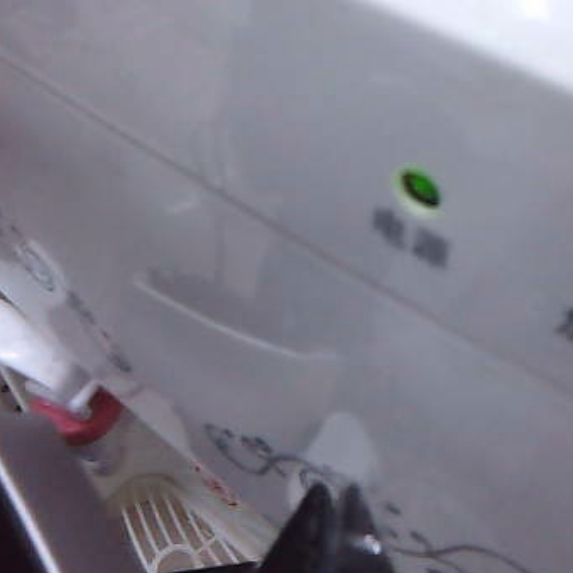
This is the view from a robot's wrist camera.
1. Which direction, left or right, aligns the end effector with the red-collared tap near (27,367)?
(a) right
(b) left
(b) left
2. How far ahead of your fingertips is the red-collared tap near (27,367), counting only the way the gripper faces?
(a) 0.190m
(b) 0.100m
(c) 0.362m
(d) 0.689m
(b) 0.100m
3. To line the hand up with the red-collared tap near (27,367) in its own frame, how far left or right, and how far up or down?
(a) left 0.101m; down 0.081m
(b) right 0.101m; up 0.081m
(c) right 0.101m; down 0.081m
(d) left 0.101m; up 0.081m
(a) left 0.101m; down 0.081m
